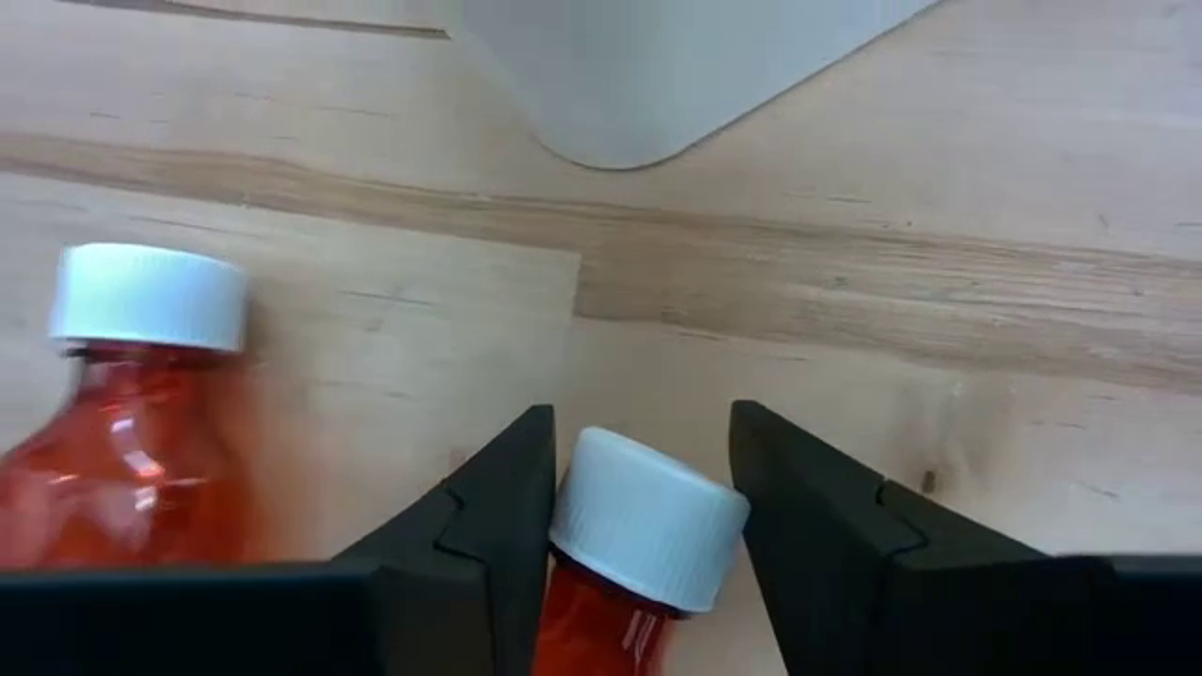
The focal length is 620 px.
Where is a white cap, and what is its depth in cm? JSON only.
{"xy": [648, 522], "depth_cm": 9.0}
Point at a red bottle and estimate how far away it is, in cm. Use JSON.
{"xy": [123, 487], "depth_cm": 10.9}
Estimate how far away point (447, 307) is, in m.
0.132
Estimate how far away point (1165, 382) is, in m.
0.114
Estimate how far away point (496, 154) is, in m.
0.134
